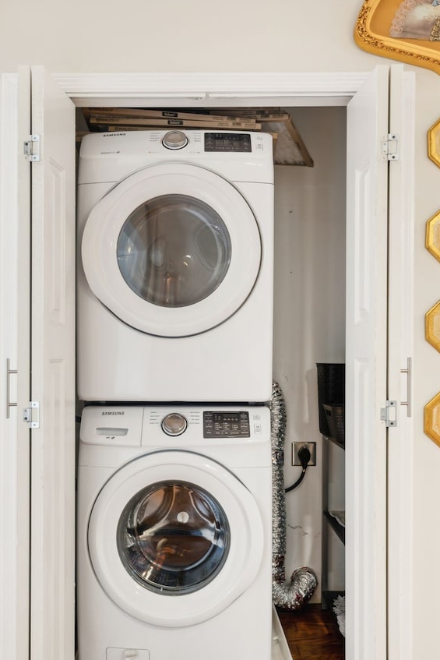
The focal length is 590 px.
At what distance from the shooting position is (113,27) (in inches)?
73.0

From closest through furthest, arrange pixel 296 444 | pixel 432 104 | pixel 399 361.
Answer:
pixel 399 361 → pixel 432 104 → pixel 296 444

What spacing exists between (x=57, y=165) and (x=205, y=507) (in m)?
1.18

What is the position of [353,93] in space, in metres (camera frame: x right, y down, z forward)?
(0.42, -0.74, 1.86)

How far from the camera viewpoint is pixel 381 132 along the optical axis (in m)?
1.58

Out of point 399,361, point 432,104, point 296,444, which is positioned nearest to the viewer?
point 399,361

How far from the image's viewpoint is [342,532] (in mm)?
2135

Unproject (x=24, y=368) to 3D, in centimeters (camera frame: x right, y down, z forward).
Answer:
(-51, 10, 153)

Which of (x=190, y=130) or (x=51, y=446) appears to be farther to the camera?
(x=190, y=130)

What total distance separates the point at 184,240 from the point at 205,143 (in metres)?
0.33

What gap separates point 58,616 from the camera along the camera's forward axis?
1.67 meters

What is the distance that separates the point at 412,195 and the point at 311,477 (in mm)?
1324

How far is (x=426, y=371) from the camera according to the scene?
1876mm

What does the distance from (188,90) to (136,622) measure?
5.59 feet

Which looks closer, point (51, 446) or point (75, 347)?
point (51, 446)

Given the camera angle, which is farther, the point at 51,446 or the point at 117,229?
the point at 117,229

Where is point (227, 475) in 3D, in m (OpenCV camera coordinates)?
(0.02, 0.47, 1.87)

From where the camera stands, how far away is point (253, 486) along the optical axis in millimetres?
1892

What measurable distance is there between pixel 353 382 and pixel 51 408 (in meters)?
0.90

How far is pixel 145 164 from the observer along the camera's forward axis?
196 cm

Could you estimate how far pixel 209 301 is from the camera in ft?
6.30

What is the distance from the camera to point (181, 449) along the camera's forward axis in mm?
1899

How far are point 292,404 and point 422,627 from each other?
1024 mm
